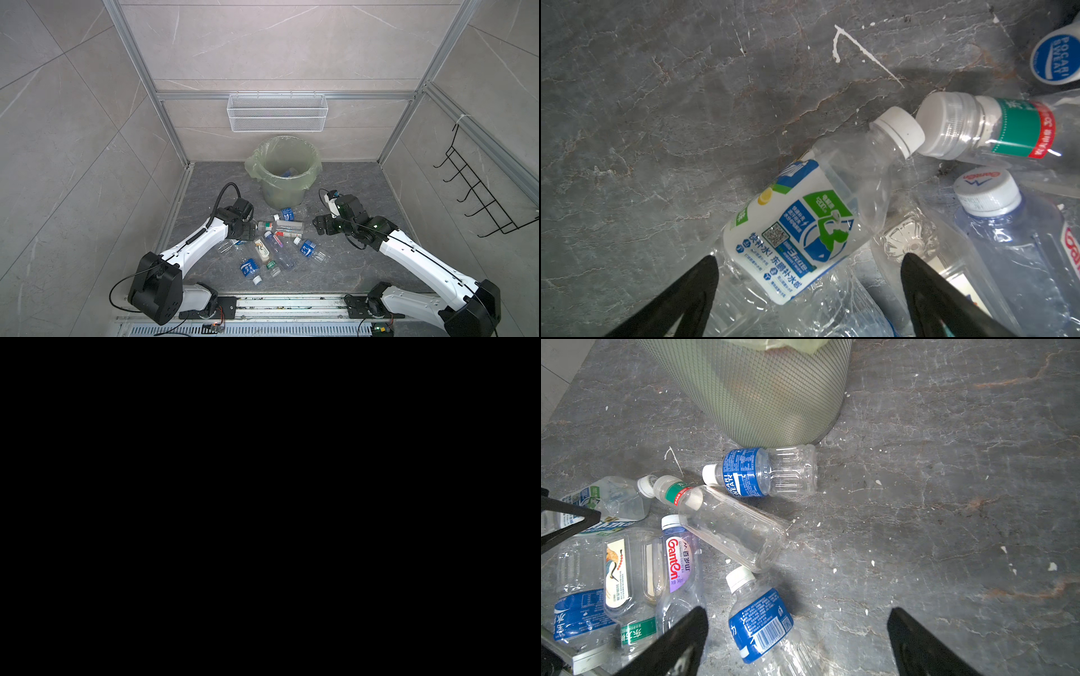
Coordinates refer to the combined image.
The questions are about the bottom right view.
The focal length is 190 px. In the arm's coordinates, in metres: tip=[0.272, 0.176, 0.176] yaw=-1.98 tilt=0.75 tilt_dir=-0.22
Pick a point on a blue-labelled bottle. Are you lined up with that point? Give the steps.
Blue-labelled bottle: at (763, 627)
Where the gripper would land if lowered straight down: (818, 582)
Error right in the picture: about -0.055 m
Error up in the picture: about -0.037 m
Picture right, in the arm's axes = (cos(yaw), sin(yaw)) = (cos(-1.98), sin(-1.98)) = (-0.398, -0.917)
Picture up, in the arm's axes = (-sin(yaw), cos(yaw)) = (0.917, -0.398)
Move = error right * picture right + error up * picture up = -0.055 * (-0.398, -0.917) + (-0.037) * (0.917, -0.398) = (-0.012, 0.065) m
Target = tip + move = (0.272, 0.176) + (-0.012, 0.065) = (0.260, 0.241) m
Length of the move = sqrt((-0.012)^2 + 0.065^2) = 0.066 m
Lined up (within 0.02 m)? 0.066 >= 0.02, so no
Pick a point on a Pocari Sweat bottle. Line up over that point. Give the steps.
Pocari Sweat bottle: at (763, 471)
Where the gripper would land if lowered straight down: (818, 582)
Error right in the picture: about -0.062 m
Error up in the picture: about 0.127 m
Picture right, in the arm's axes = (cos(yaw), sin(yaw)) = (cos(-1.98), sin(-1.98)) = (-0.398, -0.917)
Picture up, in the arm's axes = (-sin(yaw), cos(yaw)) = (0.917, -0.398)
Move = error right * picture right + error up * picture up = -0.062 * (-0.398, -0.917) + 0.127 * (0.917, -0.398) = (0.141, 0.006) m
Target = tip + move = (0.272, 0.176) + (0.141, 0.006) = (0.413, 0.182) m
Length of the move = sqrt(0.141^2 + 0.006^2) = 0.141 m
Lined up already (within 0.02 m)? 0.141 >= 0.02, so no
